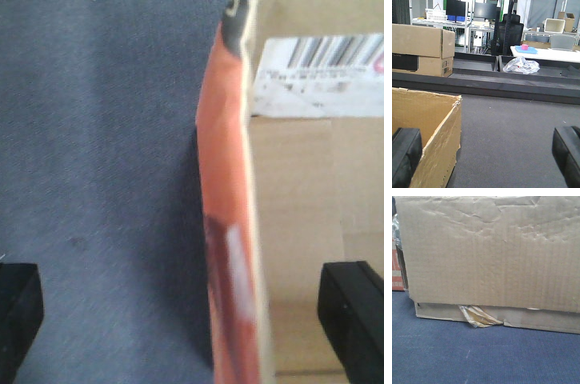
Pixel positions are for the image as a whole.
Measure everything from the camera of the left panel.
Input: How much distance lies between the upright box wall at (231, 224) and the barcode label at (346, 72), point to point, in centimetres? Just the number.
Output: 8.3
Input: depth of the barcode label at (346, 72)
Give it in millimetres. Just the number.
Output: 151
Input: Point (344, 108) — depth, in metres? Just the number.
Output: 0.218
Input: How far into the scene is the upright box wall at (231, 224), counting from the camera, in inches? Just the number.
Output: 4.3
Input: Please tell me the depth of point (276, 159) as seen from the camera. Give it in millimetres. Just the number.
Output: 248
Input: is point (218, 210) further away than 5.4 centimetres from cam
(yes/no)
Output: Yes.
